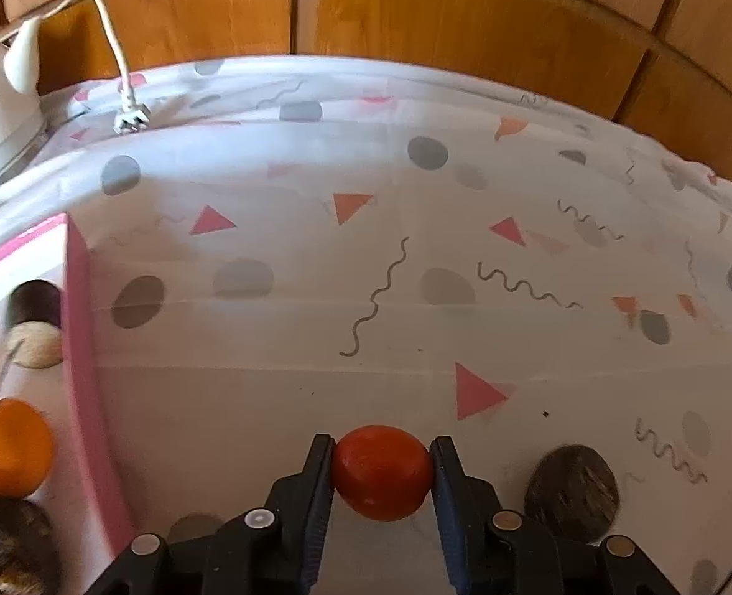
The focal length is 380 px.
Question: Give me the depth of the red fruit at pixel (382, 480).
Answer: About 9.4 cm.

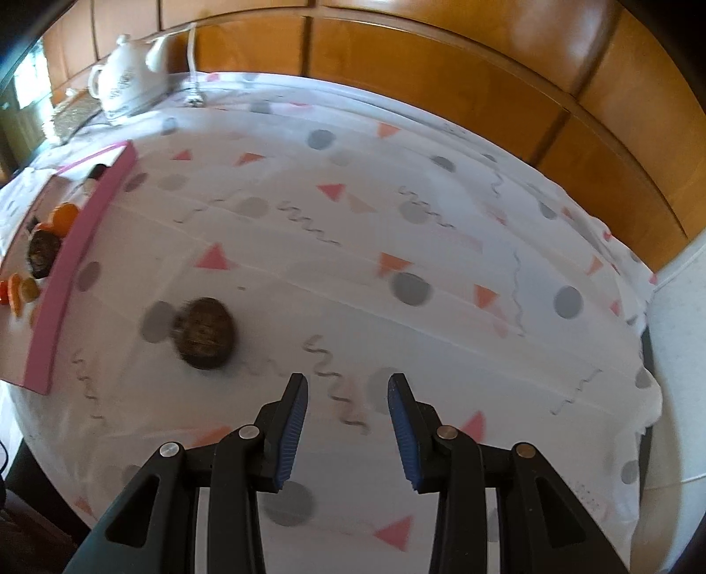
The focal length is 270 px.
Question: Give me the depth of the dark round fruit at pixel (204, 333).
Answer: About 13.9 cm.

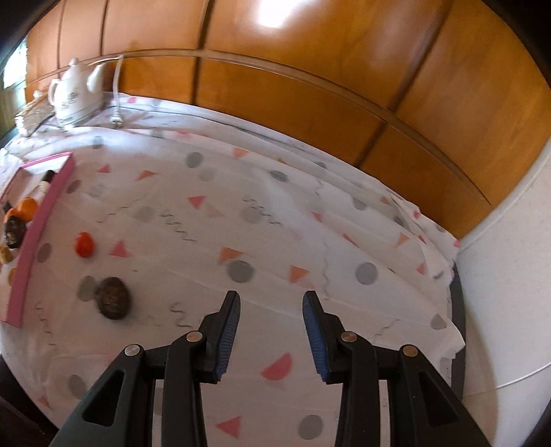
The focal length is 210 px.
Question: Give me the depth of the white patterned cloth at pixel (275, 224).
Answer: About 28.6 cm.

